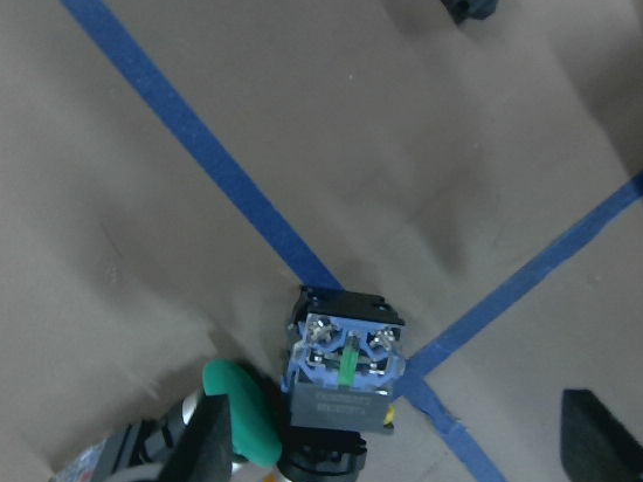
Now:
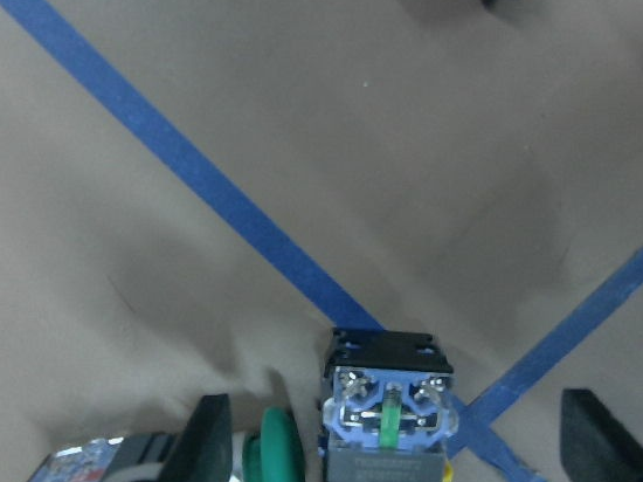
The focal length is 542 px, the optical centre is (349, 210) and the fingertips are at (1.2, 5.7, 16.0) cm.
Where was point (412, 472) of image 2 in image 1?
[363, 406]
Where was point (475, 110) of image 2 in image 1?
[439, 110]
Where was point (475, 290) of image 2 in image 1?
[423, 263]
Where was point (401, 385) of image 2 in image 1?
[360, 333]
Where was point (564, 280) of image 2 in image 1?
[495, 259]
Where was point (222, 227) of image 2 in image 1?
[212, 188]
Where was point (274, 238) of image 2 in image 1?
[256, 201]
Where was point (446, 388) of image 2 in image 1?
[396, 339]
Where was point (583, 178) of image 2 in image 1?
[519, 175]
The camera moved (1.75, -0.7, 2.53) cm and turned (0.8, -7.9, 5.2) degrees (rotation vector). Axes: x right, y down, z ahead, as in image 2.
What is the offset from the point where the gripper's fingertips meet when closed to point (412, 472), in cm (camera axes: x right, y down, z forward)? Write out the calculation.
In image 1: (363, 406)
Lens distortion: small
Corrected for the turn = (363, 406) rotated by (-0.8, 7.9, -5.2) degrees = (457, 412)
Parallax in y = 412 - 472 = -60 px
Pixels from centre = 412 - 210 = 202 px
Depth = (focal length * move down - pixels from centre * move ahead) / parallax = (542 * (-0.7) - 202 * 2.53) / (-60) = (-379.4 - 511.06) / (-60) = -890.46 / (-60) = 14.8 cm
Right of the camera = (x - centre x) * depth / focal length = (412 - 349) * 14.8 / 542 = 1.7 cm
Down from the camera = (y - centre y) * depth / focal length = (472 - 210) * 14.8 / 542 = 7.2 cm
From the fingertips = (right, down, depth) - fingertips = (1.7, 7.2, 14.8) - (1.2, 5.7, 16.0) = (0.5, 1.5, -1.2) cm
Between the fingers? maybe
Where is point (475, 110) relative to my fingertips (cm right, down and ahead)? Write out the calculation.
In image 1: (439, 110)
Lens distortion: small
Corrected for the turn = (439, 110) rotated by (-0.8, 7.9, -5.2) degrees = (508, 103)
Parallax in x = 508 - 475 = 33 px
Pixels from centre = 508 - 349 = 159 px
Depth = (focal length * move right - pixels from centre * move ahead) / parallax = (542 * 1.75 - 159 * 2.53) / 33 = (948.5 - 402.27) / 33 = 546.23 / 33 = 16.6 cm
Right of the camera = (x - centre x) * depth / focal length = (475 - 349) * 16.6 / 542 = 3.9 cm
Down from the camera = (y - centre y) * depth / focal length = (110 - 210) * 16.6 / 542 = -3.1 cm
From the fingertips = (right, down, depth) - fingertips = (3.9, -3.1, 16.6) - (1.2, 5.7, 16.0) = (2.7, -8.8, 0.6) cm
Between the fingers? no
